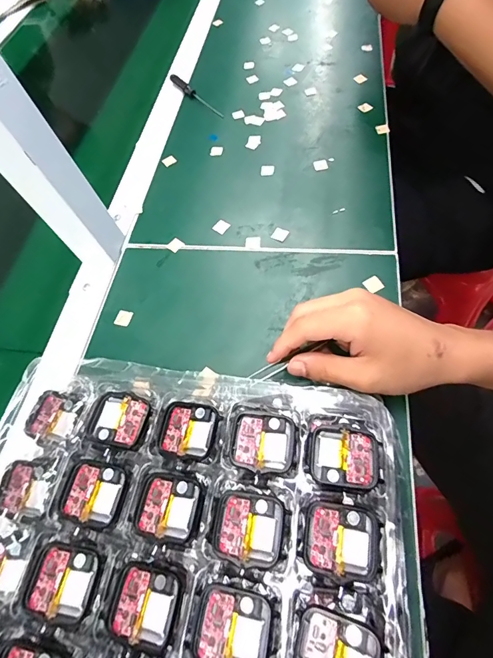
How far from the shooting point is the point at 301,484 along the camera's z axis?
0.27m

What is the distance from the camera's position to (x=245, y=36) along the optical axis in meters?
0.61

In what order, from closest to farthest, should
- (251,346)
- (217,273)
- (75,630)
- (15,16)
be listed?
(75,630)
(251,346)
(217,273)
(15,16)

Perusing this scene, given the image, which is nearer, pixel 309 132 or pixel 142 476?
pixel 142 476

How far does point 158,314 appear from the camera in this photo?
401mm

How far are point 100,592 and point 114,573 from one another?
1.1 centimetres

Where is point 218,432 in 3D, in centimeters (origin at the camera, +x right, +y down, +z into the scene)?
(-1.9, 7.1, 28.9)

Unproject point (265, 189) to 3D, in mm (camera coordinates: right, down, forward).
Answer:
(24, -171, 452)

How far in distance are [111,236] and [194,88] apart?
0.981ft

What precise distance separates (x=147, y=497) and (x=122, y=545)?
2.9 centimetres

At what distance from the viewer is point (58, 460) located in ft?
1.02

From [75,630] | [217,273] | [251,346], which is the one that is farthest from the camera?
[217,273]

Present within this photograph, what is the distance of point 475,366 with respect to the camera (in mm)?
296

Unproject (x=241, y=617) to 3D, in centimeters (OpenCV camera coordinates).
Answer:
(-0.2, 16.0, 24.4)

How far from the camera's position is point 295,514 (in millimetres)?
260

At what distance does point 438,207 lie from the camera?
53.9cm

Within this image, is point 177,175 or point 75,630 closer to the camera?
point 75,630

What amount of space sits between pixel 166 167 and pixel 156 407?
0.33 metres

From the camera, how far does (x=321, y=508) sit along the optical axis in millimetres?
257

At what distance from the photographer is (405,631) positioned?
0.25 metres

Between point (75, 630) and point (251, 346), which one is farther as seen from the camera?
point (251, 346)

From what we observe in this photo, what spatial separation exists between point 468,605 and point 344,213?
0.56 m

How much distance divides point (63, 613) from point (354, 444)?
20.6 cm
